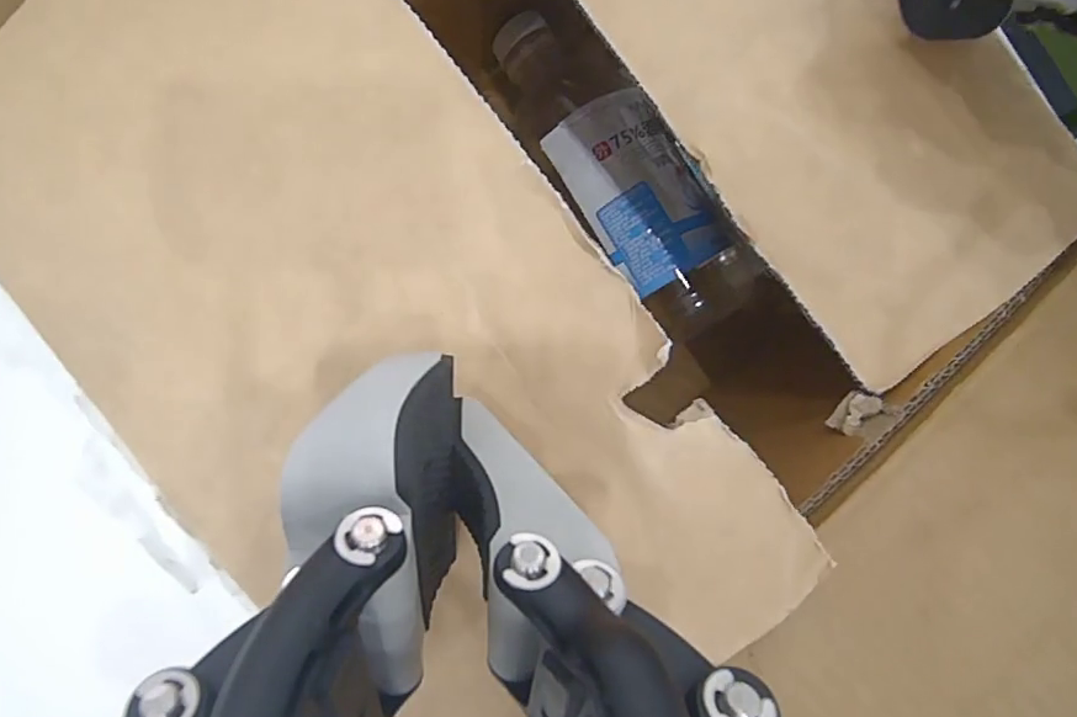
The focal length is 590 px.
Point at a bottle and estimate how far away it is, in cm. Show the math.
Position in the image: (613, 158)
Opposite edges: (513, 19), (726, 314)
Size in pixels = √((726 - 513)² + (314 - 19)²) = 364 px
Physical size ≈ 18.1 cm
Distance from the camera = focal length × physical size / size in pixels = 590 × 18.1 / 364 = 29.3 cm
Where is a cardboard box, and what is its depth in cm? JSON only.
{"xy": [218, 158], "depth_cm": 15.0}
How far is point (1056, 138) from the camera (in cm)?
18.9
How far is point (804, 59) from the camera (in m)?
0.184
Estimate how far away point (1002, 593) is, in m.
0.158
